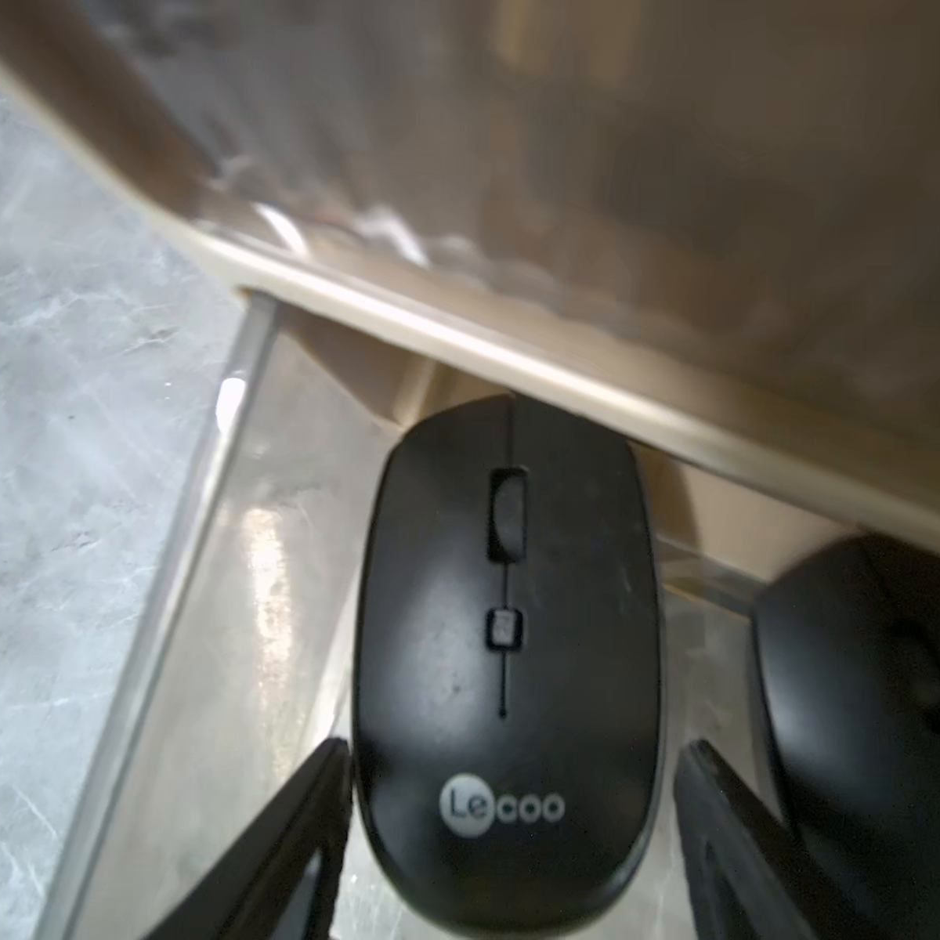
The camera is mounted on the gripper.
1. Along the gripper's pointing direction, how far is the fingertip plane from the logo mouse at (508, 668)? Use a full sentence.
Counting only the direction the gripper points, the logo mouse at (508, 668) is ahead of the jaw tips by 0.005 m.
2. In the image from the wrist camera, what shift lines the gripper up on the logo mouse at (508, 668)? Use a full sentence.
The sideways and vertical offset from the gripper's axis to the logo mouse at (508, 668) is 0.001 m left and 0.018 m up.
